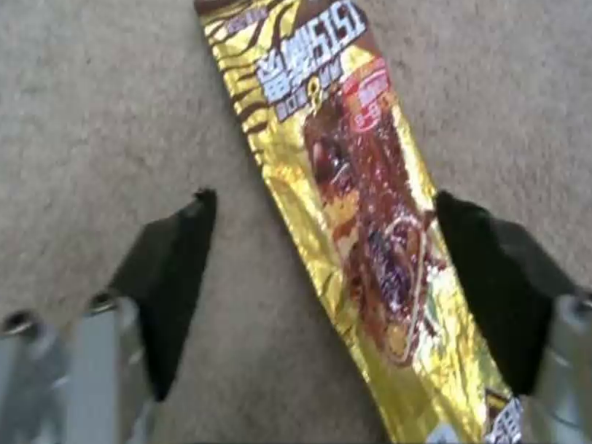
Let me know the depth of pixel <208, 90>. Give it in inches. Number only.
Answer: 5.5
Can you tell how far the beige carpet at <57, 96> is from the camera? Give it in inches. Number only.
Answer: 5.0
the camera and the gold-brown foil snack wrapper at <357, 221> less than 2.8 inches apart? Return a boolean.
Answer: False
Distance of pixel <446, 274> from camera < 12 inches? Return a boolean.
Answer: True
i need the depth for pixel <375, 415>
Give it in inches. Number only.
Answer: 4.8
